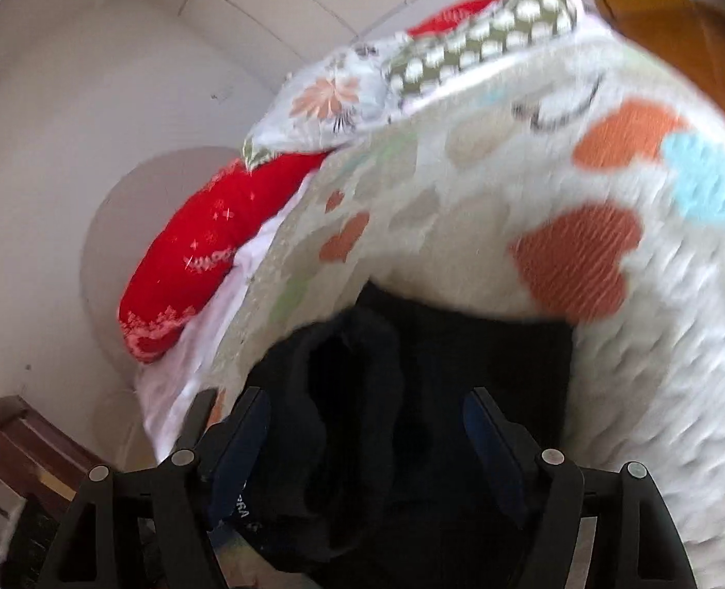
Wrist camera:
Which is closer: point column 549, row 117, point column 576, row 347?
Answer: point column 576, row 347
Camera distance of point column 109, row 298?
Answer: 125.9cm
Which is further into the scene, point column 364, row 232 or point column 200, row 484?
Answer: point column 364, row 232
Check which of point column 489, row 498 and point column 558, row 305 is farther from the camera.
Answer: point column 558, row 305
